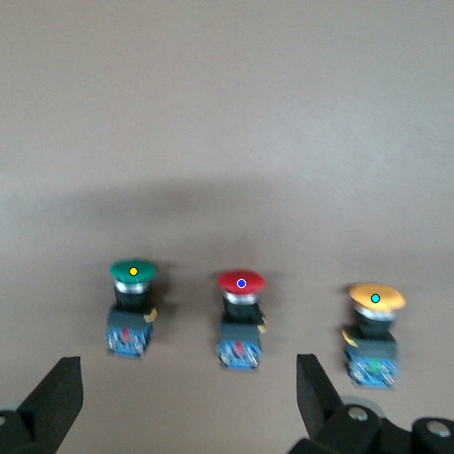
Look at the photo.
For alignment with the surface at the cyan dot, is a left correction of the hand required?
no
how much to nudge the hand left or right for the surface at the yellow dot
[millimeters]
54 millimeters to the left
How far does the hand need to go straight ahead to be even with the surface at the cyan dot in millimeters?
123 millimeters
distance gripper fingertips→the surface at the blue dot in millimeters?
137 millimeters
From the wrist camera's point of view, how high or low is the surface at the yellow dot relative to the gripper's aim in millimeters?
7 millimeters up
